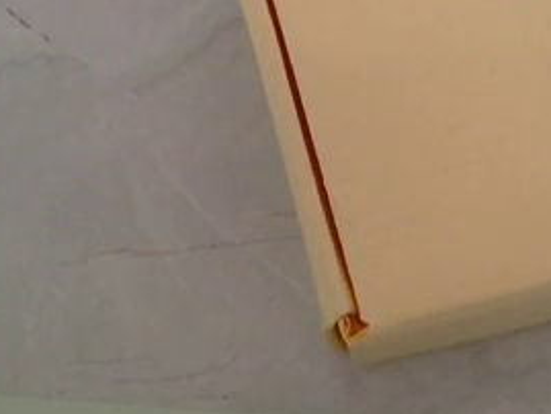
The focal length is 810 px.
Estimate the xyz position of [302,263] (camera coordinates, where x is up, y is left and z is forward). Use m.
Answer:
(-0.014, -0.007, 0.195)

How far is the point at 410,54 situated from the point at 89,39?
0.330ft

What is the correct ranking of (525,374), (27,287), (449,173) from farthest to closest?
(27,287)
(525,374)
(449,173)

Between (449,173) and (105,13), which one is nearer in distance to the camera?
(449,173)

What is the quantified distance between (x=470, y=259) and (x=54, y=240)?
0.110 meters

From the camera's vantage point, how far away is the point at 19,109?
0.219 m

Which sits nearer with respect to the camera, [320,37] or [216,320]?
[320,37]

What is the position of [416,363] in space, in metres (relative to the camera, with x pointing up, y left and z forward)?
(-0.036, -0.033, 0.185)

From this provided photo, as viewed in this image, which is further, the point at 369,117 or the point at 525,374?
the point at 525,374

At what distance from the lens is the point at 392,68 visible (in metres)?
0.160

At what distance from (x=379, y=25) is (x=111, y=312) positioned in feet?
0.312

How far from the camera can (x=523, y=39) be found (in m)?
0.157

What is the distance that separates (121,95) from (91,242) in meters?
0.041

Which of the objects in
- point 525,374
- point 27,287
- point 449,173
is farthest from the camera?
point 27,287

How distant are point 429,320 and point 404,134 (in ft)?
0.118

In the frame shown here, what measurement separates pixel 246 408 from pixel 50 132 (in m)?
0.090

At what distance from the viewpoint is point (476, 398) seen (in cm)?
18.1

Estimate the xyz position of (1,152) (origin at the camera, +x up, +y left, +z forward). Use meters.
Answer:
(0.014, 0.073, 0.216)

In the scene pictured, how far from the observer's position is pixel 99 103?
216 mm

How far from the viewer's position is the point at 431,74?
15.8 cm

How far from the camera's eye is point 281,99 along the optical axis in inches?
6.38

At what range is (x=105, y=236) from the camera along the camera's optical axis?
0.205m

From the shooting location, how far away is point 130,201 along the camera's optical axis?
0.207 m
